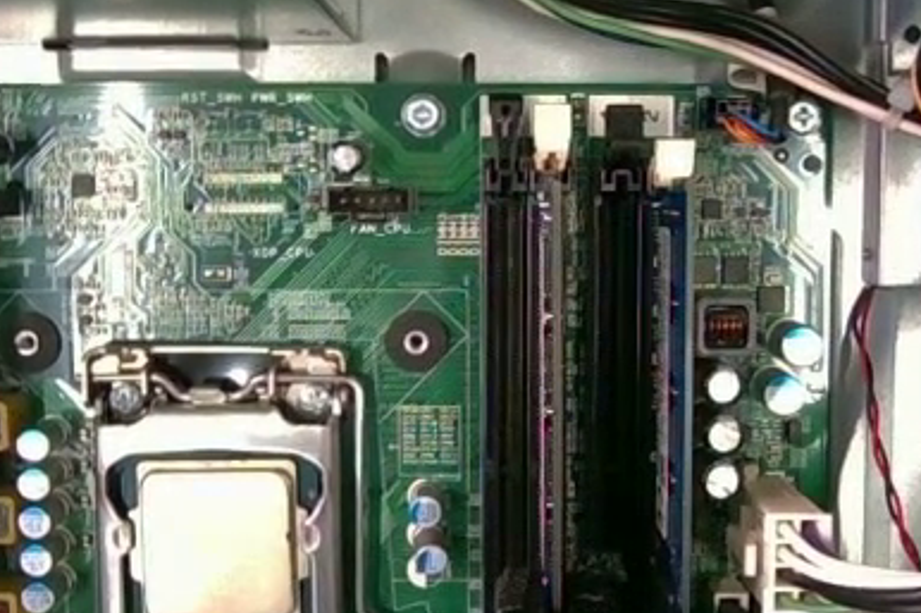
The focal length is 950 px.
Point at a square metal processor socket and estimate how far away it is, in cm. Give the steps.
Position in the image: (215, 521)
Edges: (137, 545), (297, 545)
Apparent size = 297 − 137 = 160 px
Real size ≈ 3.0 cm
Distance = focal length × real size ÷ apparent size = 950 × 3.0 ÷ 160 = 17.8 cm
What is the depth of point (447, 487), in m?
0.184
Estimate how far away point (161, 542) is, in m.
0.179
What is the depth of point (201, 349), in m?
0.180
